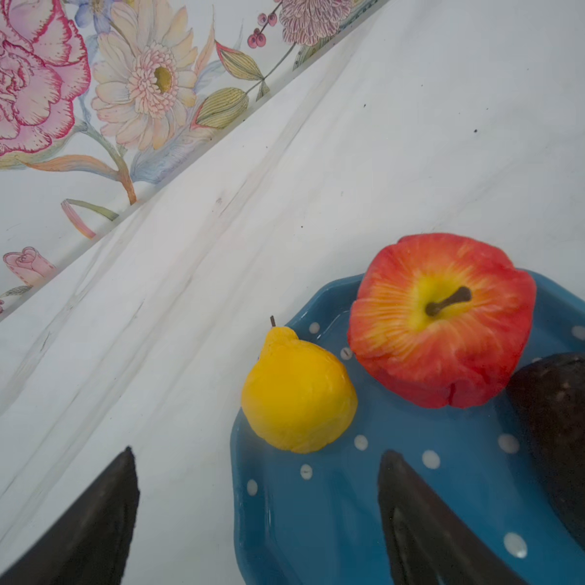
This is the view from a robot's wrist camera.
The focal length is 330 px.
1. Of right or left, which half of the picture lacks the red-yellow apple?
left
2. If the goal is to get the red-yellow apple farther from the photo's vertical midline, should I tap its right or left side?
left
